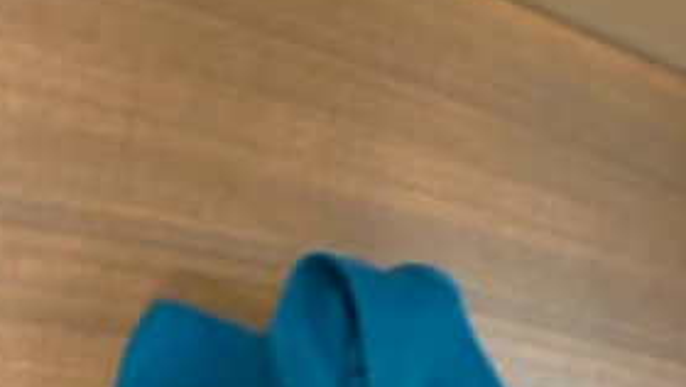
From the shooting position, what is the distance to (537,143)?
1.783 ft

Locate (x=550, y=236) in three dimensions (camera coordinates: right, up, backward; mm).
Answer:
(133, -28, -524)

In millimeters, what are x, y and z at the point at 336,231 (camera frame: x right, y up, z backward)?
(-4, -21, -444)

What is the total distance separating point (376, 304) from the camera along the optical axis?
1.257 feet

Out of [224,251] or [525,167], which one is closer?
[224,251]

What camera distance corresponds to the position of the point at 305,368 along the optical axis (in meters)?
0.37

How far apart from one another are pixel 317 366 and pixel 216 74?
0.17 meters

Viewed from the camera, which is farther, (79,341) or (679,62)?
(679,62)

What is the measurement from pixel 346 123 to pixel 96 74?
14.7 centimetres

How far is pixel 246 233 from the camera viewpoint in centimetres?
41.5

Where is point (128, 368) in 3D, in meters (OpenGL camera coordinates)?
(-0.097, -0.079, -0.356)

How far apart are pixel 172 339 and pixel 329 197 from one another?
0.417 feet

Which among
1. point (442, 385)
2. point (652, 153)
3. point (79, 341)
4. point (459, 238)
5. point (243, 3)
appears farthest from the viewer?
point (652, 153)

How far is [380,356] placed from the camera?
1.240 feet

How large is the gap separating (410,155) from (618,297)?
0.18 m

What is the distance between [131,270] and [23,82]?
0.11m

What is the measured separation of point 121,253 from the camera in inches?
14.92

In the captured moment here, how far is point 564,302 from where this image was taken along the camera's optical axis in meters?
0.52

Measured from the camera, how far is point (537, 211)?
52.5cm

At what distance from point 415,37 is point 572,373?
0.23 m

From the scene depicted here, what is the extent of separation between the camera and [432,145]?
497mm

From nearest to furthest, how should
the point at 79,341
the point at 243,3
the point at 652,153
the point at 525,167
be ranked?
the point at 79,341 → the point at 243,3 → the point at 525,167 → the point at 652,153

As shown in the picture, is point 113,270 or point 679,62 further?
point 679,62
